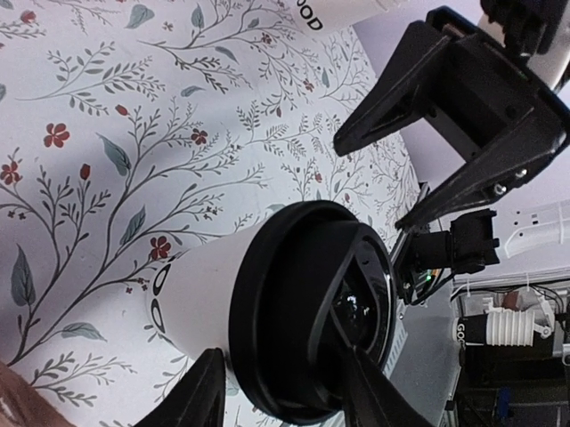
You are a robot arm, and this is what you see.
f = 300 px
Question: What's the offset between my fingertips and the black lid at x=313, y=297, per axis of my own frame (inches)? No need to be exact.
Answer: right: 0, up: 1 and forward: 0

Question: To aim at the white cup at x=317, y=17, where should the TCP go, across and up or down (inches)? No need to be exact.
Answer: right: 2 and up: 6

Question: Along the approach direction, how far is the white cup at x=317, y=17 past the fingertips (inches)? No need to be exact. Digits only.
Answer: 13

